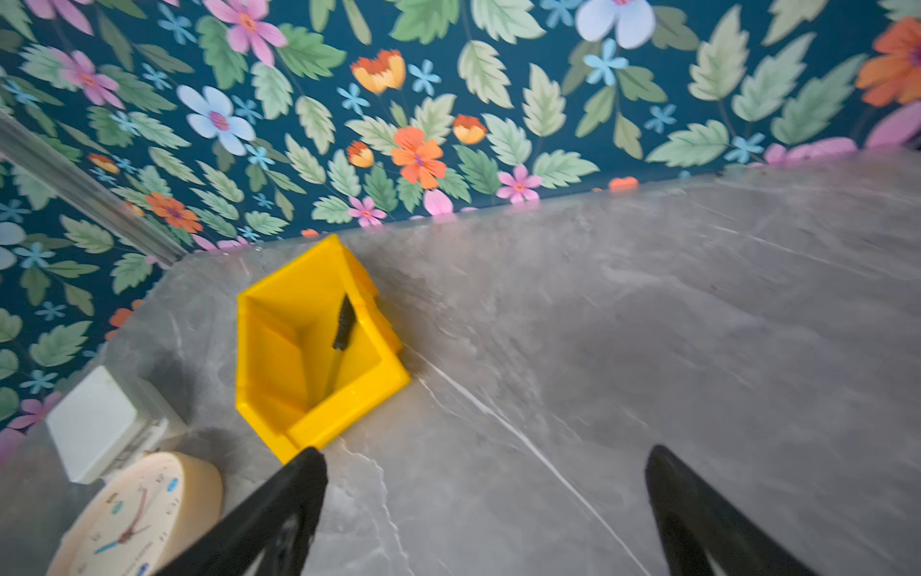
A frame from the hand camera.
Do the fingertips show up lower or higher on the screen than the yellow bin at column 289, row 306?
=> lower
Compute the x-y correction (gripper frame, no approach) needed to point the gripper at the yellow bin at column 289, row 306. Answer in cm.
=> 21.6 cm left; 11.0 cm down
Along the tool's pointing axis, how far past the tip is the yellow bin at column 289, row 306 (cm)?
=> about 26.2 cm
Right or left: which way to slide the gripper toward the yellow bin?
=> left
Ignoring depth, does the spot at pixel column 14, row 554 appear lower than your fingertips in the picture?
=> yes
